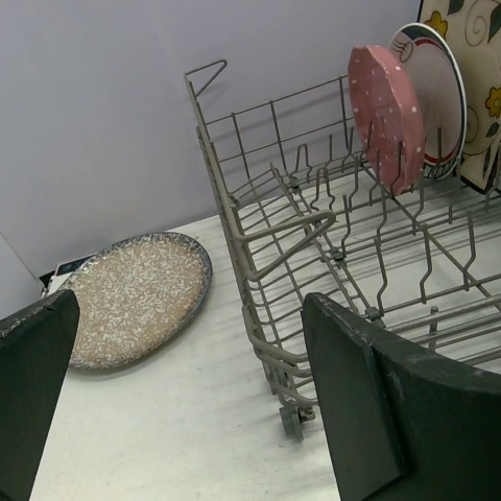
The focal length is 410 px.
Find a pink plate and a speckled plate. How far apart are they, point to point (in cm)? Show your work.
Pink plate: pixel (383, 98), depth: about 47.9 cm
Speckled plate: pixel (142, 289), depth: about 62.4 cm
Difference across the image: about 38.6 cm
Depth difference = 62.4 - 47.9 = 14.5 cm
Distance = sqrt(difference across the image^2 + depth difference^2) = sqrt(38.6^2 + 14.5^2) = 41.2 cm
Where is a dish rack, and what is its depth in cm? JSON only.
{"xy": [434, 263], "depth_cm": 48.6}
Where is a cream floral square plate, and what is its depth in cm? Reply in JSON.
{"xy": [490, 33], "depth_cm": 45.6}
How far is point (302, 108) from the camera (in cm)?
63.7
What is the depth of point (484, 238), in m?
0.494
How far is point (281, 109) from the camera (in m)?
0.635
